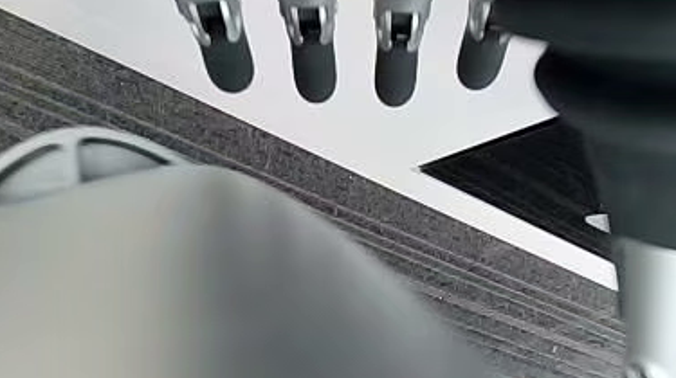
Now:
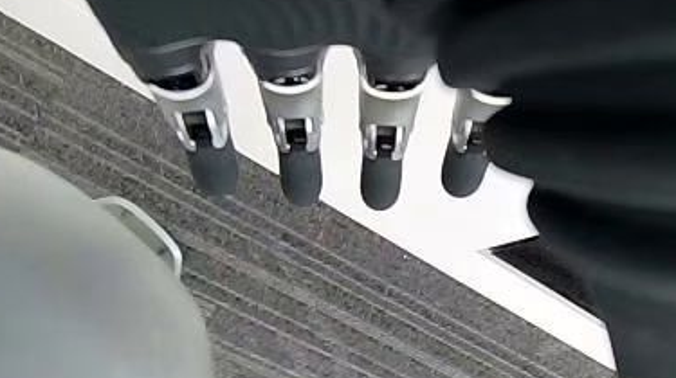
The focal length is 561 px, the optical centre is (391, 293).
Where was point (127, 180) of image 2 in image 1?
hidden
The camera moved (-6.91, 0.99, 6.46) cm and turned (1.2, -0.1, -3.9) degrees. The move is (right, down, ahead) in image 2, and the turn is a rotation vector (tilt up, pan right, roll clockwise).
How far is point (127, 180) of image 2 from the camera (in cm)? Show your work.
Same point in image 1: hidden, so can't triangulate
Depth: about 50.8 cm
